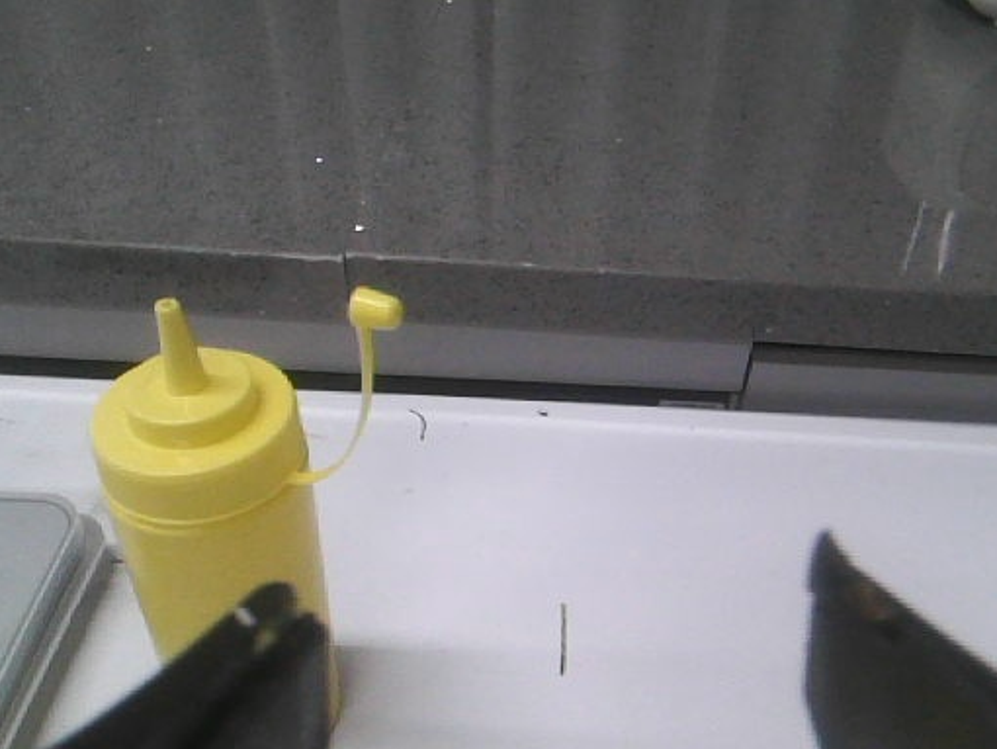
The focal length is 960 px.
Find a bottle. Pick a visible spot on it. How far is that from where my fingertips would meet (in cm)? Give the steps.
Where the fingertips would meet: at (566, 646), depth ≈ 11.7 cm
Bottle: at (198, 433), depth ≈ 27.8 cm
Forward = object depth - fingertip depth = 27.8 - 11.7 = 16.1 cm
Right of the fingertips ≈ -10.2 cm
Down from the fingertips ≈ -1.7 cm
Distance = √(forward² + right² + down²) = √(16.1² + (-10.2)² + (-1.7)²) = 19.1 cm
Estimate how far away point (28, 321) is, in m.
0.535
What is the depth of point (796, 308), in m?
0.509
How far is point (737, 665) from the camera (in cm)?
42.3
